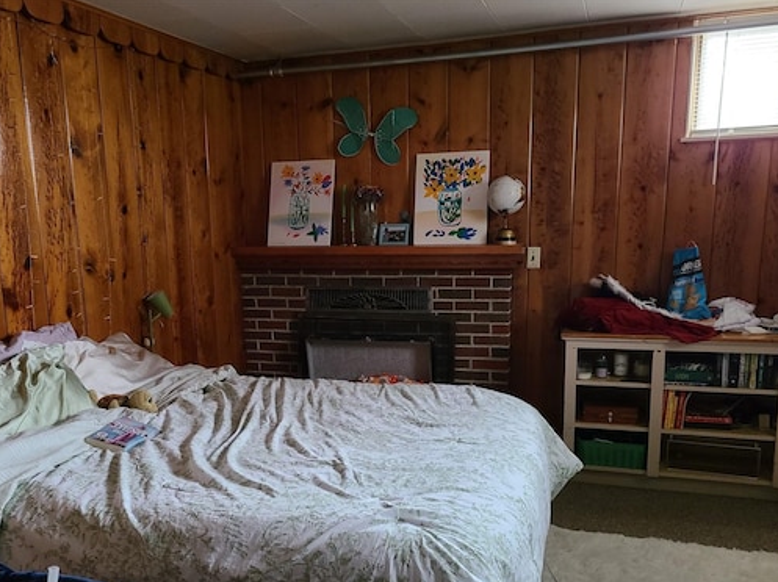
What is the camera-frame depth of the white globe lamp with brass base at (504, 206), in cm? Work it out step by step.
Edges: (506, 174), (506, 245)
Real size parallel to the image plane ≈ 36.2 cm
Apparent size = 245 - 174 = 71 px
Focal length ≈ 750 px
Distance from the camera = focal length · real size / apparent size = 750 · 36.2 / 71 = 382.4 cm
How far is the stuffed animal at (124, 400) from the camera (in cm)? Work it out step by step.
Edges: (90, 396), (155, 401)
Real size parallel to the image plane ≈ 24.3 cm
Apparent size = √((155 - 90)² + (401 - 396)²) = 65 px
Distance from the camera = focal length · real size / apparent size = 750 · 24.3 / 65 = 280.4 cm
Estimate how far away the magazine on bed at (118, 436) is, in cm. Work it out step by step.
Edges: (86, 441), (158, 429)
Real size parallel to the image plane ≈ 24.0 cm
Apparent size = √((158 - 86)² + (441 - 429)²) = 73 px
Distance from the camera = focal length · real size / apparent size = 750 · 24.0 / 73 = 246.6 cm
